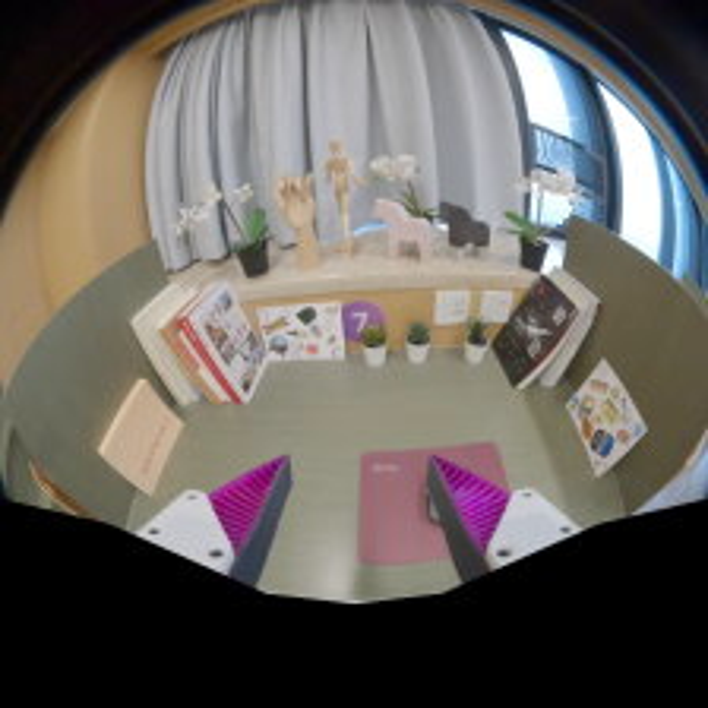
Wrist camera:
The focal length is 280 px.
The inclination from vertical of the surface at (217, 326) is 13°.
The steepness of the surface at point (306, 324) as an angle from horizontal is 79°.
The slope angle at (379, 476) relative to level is 0°.
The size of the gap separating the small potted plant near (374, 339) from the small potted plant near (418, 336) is 1.7 inches.
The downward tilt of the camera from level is 38°.
